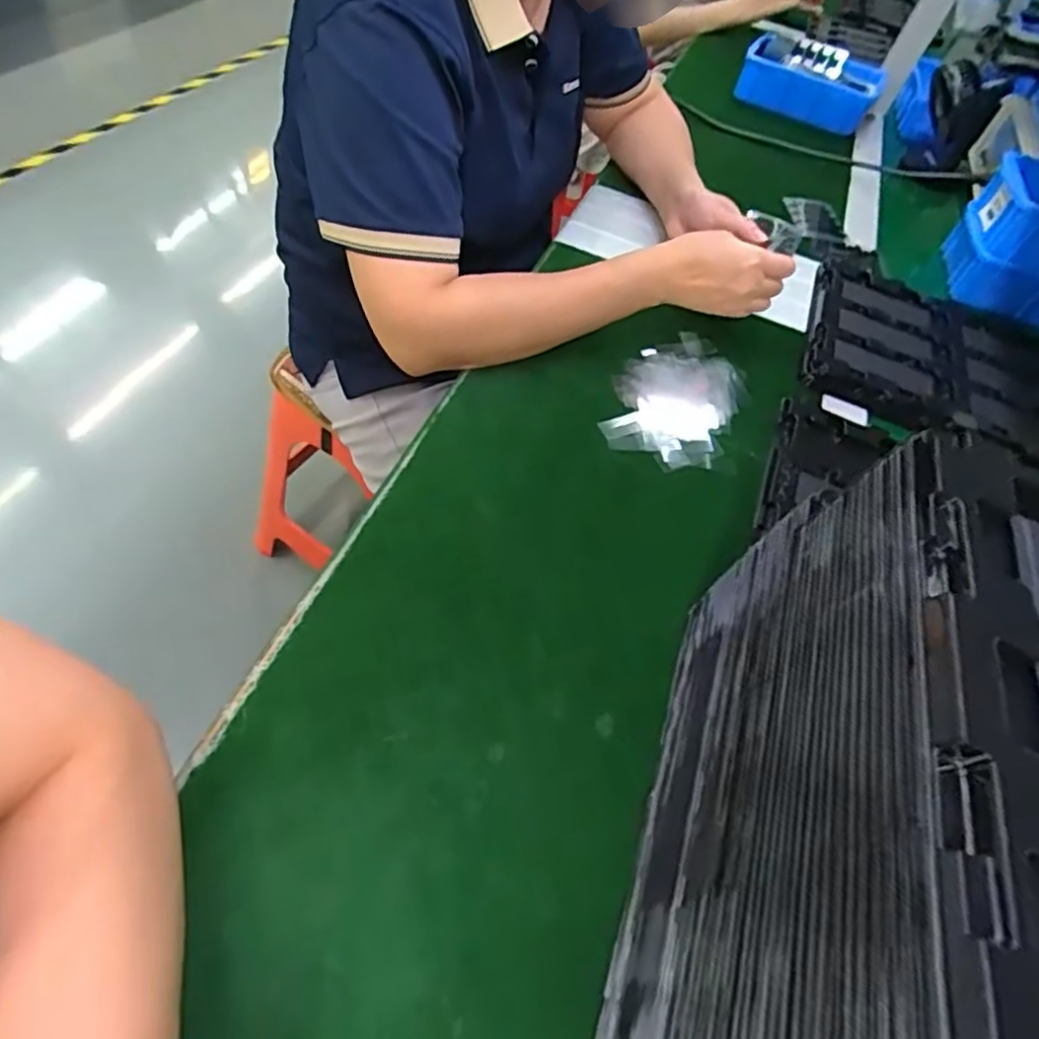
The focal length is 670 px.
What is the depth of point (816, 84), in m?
1.03
